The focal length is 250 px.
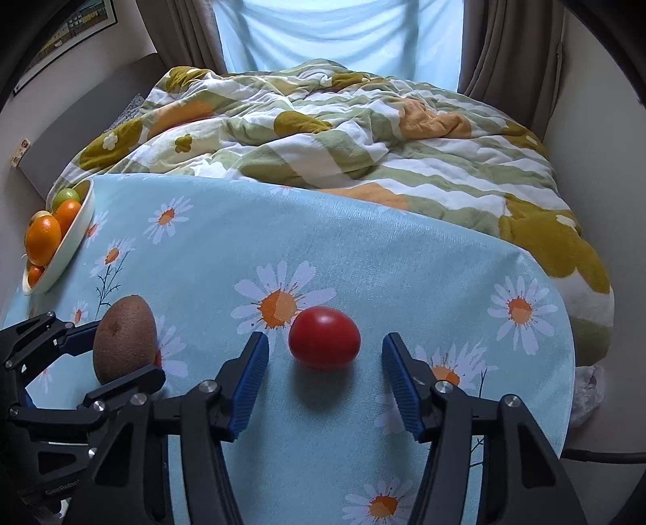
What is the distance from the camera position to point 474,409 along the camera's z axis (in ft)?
0.215

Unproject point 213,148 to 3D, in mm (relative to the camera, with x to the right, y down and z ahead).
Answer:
(-300, -349, 567)

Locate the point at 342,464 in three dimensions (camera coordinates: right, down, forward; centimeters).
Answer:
(1.0, 9.3, 9.6)

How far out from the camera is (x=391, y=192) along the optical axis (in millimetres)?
391

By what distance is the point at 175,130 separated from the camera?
58.7cm

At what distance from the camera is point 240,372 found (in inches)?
3.37

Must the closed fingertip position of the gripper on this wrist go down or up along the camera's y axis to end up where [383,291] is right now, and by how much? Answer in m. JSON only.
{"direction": "up", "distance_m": 0.027}

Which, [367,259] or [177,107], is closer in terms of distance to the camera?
[367,259]

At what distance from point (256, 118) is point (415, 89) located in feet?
1.968

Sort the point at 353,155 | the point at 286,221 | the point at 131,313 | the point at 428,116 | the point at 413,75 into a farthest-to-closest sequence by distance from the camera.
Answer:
the point at 413,75, the point at 428,116, the point at 353,155, the point at 286,221, the point at 131,313

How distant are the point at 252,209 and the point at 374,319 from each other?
0.401 ft

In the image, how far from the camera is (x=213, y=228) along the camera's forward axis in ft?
0.581

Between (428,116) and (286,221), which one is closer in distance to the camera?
(286,221)

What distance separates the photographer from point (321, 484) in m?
0.092

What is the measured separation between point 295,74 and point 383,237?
1.040 metres

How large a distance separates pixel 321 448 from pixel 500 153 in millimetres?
709

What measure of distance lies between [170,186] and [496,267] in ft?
1.002

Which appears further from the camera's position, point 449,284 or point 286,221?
point 286,221

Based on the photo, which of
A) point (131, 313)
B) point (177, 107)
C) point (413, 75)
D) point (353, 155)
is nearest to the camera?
point (131, 313)

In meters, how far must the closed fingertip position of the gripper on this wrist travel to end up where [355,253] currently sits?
0.060

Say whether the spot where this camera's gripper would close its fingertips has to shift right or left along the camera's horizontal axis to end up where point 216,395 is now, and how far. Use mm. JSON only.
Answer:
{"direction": "left", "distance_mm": 37}

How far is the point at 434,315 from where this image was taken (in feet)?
0.425

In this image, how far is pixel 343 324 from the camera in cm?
10.8

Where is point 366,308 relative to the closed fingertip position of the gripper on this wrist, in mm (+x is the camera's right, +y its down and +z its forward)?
(23, -18, 7)

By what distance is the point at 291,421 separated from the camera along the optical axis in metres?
0.109

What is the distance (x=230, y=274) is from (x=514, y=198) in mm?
486

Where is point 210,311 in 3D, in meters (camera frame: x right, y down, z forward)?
(-0.070, 0.022, 0.143)
